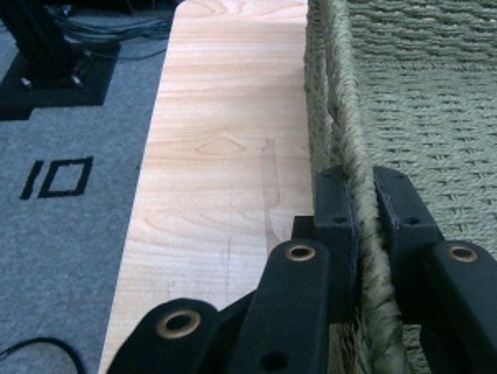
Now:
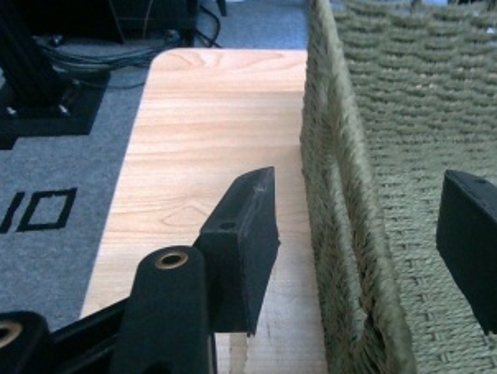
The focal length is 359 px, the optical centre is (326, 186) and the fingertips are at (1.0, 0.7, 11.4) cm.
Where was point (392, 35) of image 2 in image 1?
out of view
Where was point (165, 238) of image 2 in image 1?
[201, 164]
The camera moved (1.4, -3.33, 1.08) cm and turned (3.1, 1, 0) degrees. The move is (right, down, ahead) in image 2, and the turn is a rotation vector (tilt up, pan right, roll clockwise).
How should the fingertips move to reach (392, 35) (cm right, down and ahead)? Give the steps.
Match in image 1: out of view, so can't triangulate
Depth ≈ 23.2 cm
Right of the camera = (x − centre x) × depth ÷ focal length = (392 − 326) × 23.2 ÷ 359 = 4.3 cm
Down from the camera = (y − centre y) × depth ÷ focal length = (35 − 186) × 23.2 ÷ 359 = -9.8 cm
Offset = (right, down, depth) − fingertips = (4.3, -9.8, 23.2) − (1.0, 0.7, 11.4) = (3.3, -10.5, 11.8) cm
Is that point where the fingertips would close? no
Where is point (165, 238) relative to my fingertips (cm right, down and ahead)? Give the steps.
Match in image 1: (201, 164)
Lens distortion: small
Corrected for the turn = (201, 164) rotated by (-3.1, -1, 0) degrees = (194, 183)
Parallax in y = 183 − 238 = -55 px
Pixels from centre = 183 − 186 = -3 px
Depth = (focal length × move down − pixels from centre × move ahead) ÷ parallax = (359 × (-3.33) − (-3) × 1.08) ÷ (-55) = (-1195.47 − (-3.24)) ÷ (-55) = -1192.23 ÷ (-55) = 21.7 cm
Right of the camera = (x − centre x) × depth ÷ focal length = (165 − 326) × 21.7 ÷ 359 = -9.7 cm
Down from the camera = (y − centre y) × depth ÷ focal length = (238 − 186) × 21.7 ÷ 359 = 3.1 cm
Offset = (right, down, depth) − fingertips = (-9.7, 3.1, 21.7) − (1.0, 0.7, 11.4) = (-10.7, 2.4, 10.3) cm
Is that point where the fingertips would close? no
